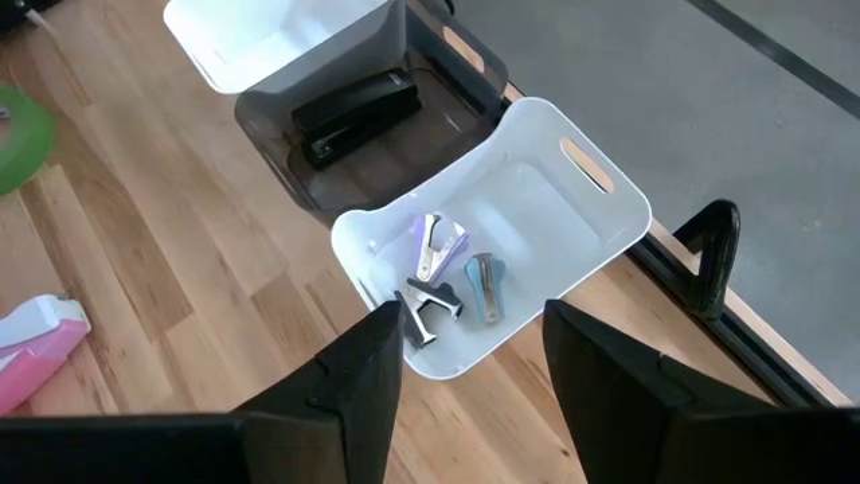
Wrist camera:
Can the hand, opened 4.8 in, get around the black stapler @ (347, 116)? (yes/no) Yes
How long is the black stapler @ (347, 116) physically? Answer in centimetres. It's 11.8 cm long.
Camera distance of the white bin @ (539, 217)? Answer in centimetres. The camera is 38.0 cm from the white bin @ (539, 217).
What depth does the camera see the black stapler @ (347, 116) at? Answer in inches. I'd say 15.1 in.
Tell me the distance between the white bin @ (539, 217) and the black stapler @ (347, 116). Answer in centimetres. Roughly 19.1 cm in a straight line.
